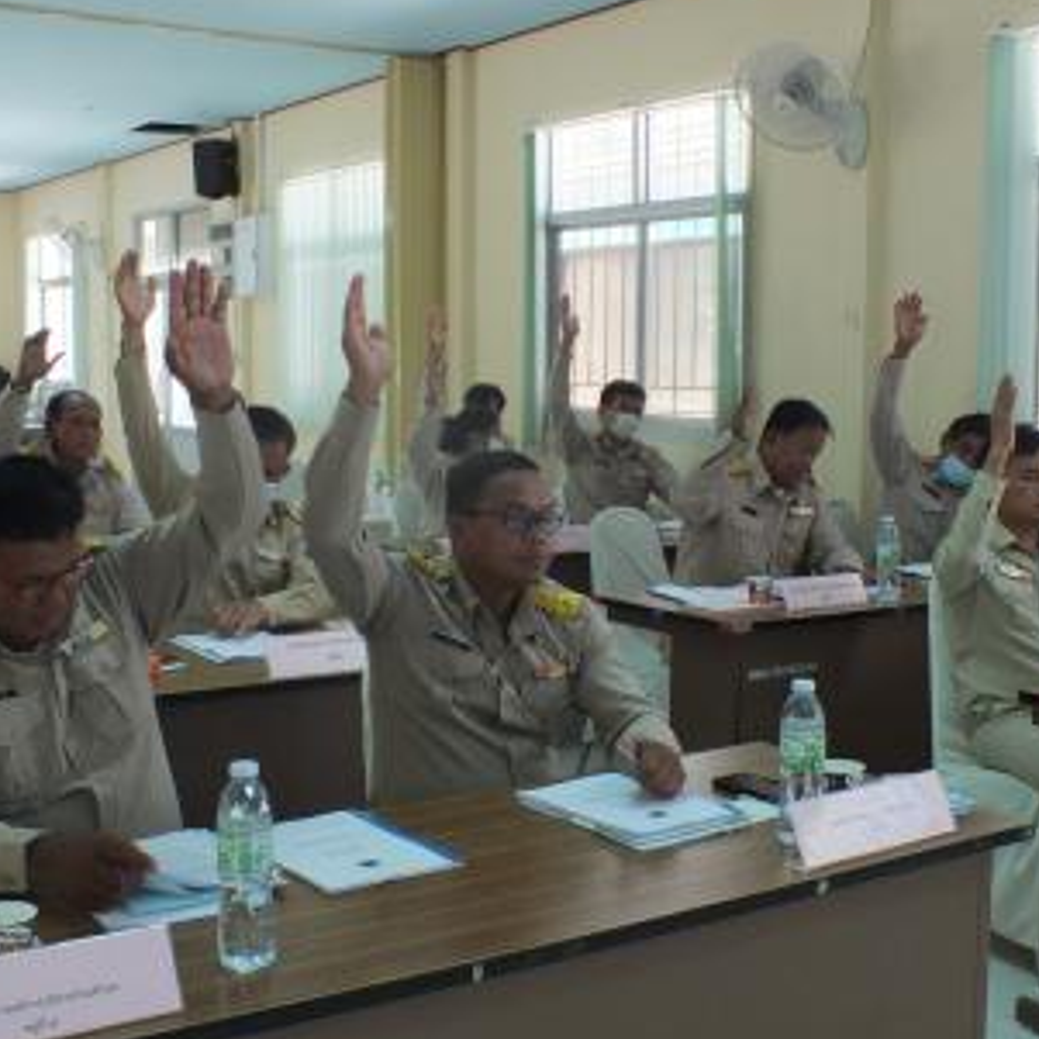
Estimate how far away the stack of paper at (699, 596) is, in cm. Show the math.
Endpoints: (651, 593), (749, 596)
True size ~ 28.7 cm
Size in pixels = sqrt((749 - 651)**2 + (596 - 593)**2) = 98 px
Focal length ~ 1460 px
Distance from the camera = focal length * true size / size in pixels = 1460 * 28.7 / 98 = 427.6 cm
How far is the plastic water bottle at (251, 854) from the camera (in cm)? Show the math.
Endpoints: (247, 759), (247, 975)
True size ~ 24.8 cm
Size in pixels = 975 - 759 = 216 px
Distance from the camera = focal length * true size / size in pixels = 1460 * 24.8 / 216 = 167.6 cm
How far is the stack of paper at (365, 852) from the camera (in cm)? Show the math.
Endpoints: (273, 830), (458, 865)
True size ~ 25.3 cm
Size in pixels = sqrt((458 - 273)**2 + (865 - 830)**2) = 188 px
Distance from the camera = focal length * true size / size in pixels = 1460 * 25.3 / 188 = 196.5 cm
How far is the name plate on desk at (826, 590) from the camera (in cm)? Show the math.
Endpoints: (774, 596), (867, 588)
True size ~ 27.1 cm
Size in pixels = sqrt((867 - 774)**2 + (596 - 588)**2) = 93 px
Distance from the camera = focal length * true size / size in pixels = 1460 * 27.1 / 93 = 425.4 cm
